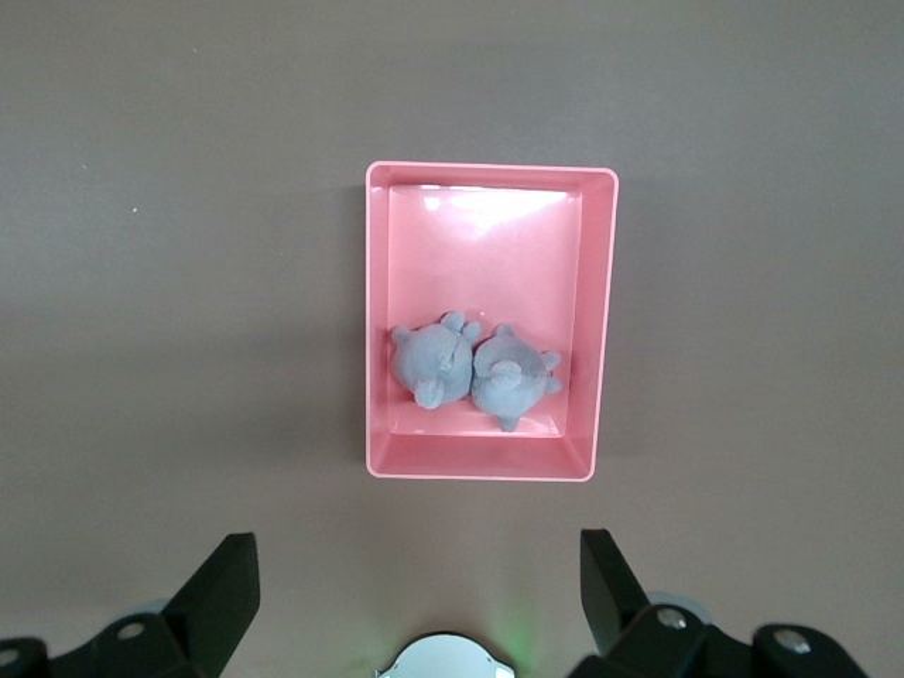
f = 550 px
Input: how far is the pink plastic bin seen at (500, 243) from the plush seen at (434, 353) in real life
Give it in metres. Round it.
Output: 0.15 metres
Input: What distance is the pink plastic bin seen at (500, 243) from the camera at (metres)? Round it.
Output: 0.63 metres
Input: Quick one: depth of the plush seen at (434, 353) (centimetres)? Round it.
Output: 59 centimetres
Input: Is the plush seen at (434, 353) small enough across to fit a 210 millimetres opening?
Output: yes
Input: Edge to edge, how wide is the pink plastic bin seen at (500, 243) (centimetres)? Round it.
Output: 25 centimetres
